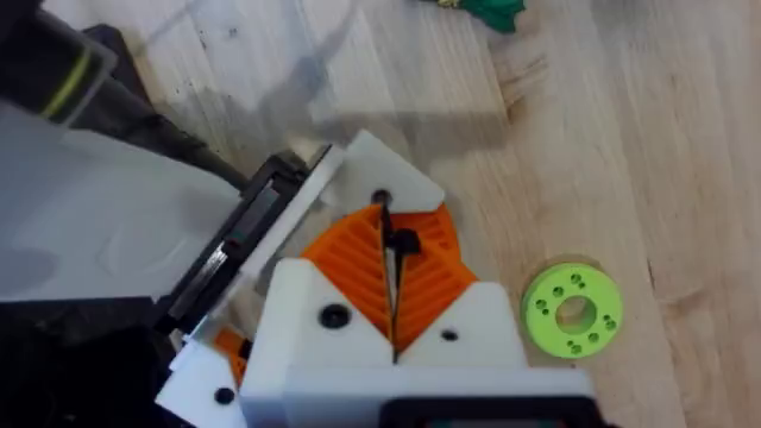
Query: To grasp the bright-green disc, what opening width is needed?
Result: 8.7 cm, roughly.
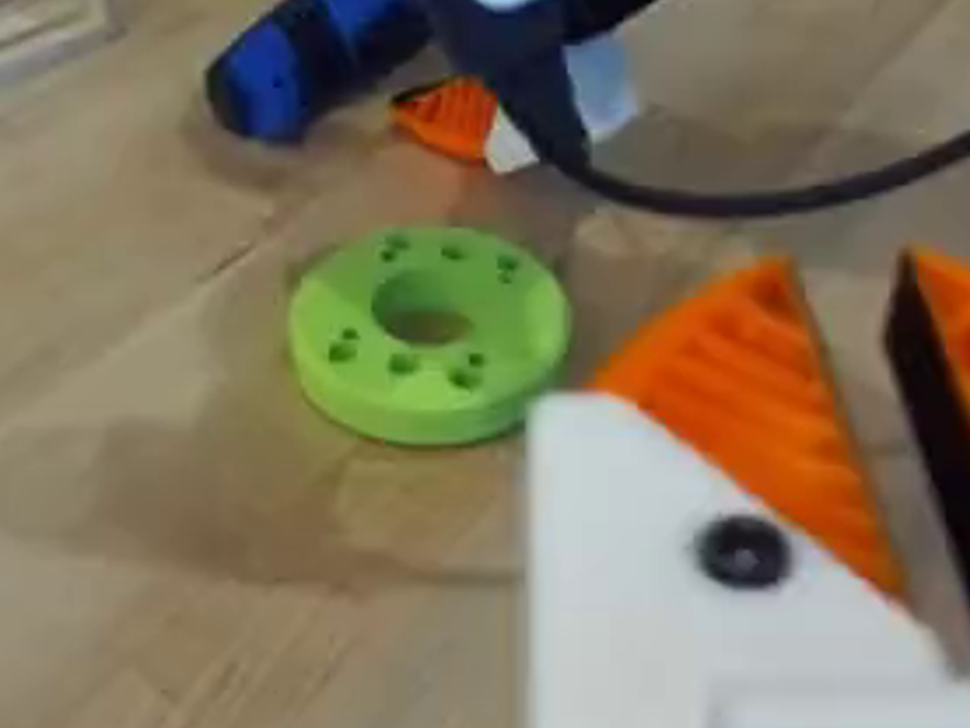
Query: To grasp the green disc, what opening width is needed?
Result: 8.5 cm, roughly.
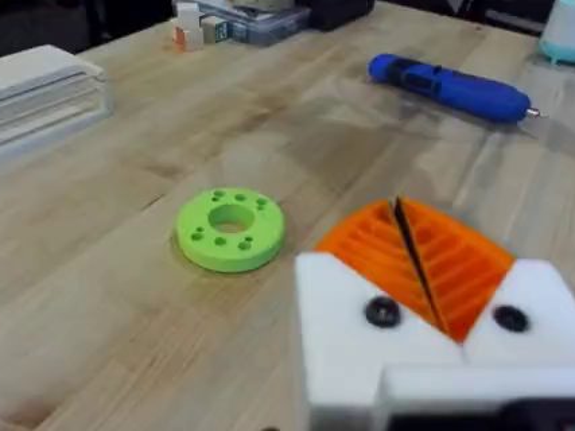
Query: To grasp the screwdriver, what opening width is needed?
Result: 4.2 cm, roughly.
